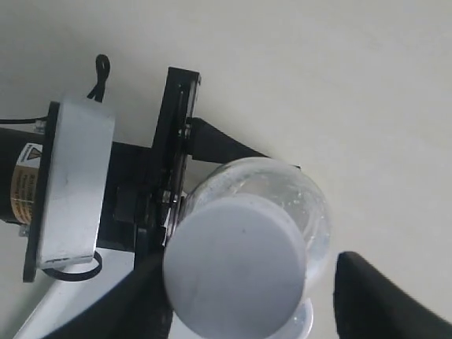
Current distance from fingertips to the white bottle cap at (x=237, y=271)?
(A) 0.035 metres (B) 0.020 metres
(B)
